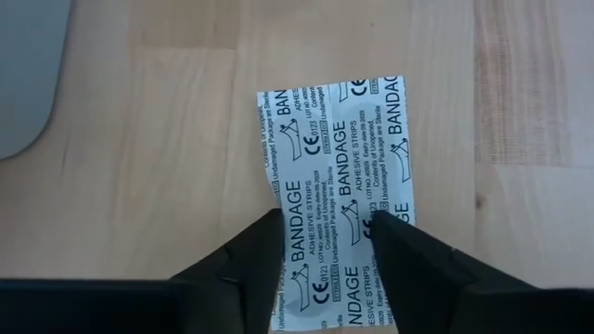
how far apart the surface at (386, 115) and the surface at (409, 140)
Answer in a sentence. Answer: The direct distance between the surface at (386, 115) and the surface at (409, 140) works out to 1.1 cm.
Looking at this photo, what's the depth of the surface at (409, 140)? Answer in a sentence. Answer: In camera coordinates, the surface at (409, 140) has a depth of 9.8 cm.
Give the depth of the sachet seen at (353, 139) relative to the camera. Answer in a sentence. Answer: The sachet seen at (353, 139) lies at roughly 9.8 cm from the camera.
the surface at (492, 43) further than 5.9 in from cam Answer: No.
